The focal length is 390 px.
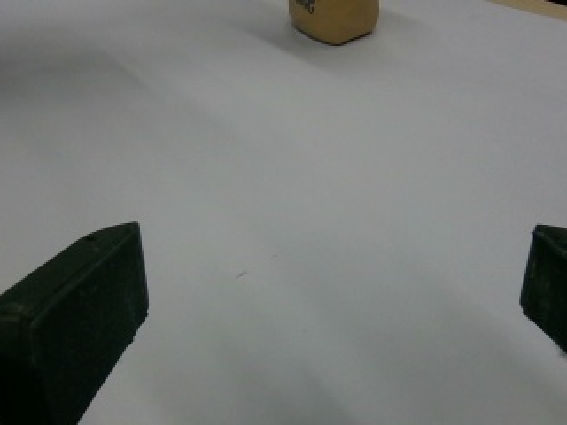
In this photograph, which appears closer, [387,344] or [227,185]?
[387,344]

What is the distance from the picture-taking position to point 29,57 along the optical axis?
358mm

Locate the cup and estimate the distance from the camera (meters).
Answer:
(333,18), 0.317 meters

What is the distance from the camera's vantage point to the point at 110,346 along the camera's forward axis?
0.253ft

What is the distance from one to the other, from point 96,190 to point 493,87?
0.283m

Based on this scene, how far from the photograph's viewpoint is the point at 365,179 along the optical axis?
0.225m

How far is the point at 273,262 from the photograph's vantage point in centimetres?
19.2

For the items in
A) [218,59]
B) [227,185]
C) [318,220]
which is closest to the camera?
[318,220]

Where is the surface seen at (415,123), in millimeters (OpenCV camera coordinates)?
(89, -61, 257)

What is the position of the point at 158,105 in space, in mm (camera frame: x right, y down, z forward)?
(-93, -81, 292)

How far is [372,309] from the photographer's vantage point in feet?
0.562

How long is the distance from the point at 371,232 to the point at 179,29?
0.300m

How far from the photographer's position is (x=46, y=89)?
318 mm

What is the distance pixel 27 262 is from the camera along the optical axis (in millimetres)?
203

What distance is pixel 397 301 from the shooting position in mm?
173

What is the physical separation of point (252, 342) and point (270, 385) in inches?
0.77

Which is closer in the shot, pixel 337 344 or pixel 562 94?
pixel 337 344

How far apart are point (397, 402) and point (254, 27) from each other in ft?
1.135
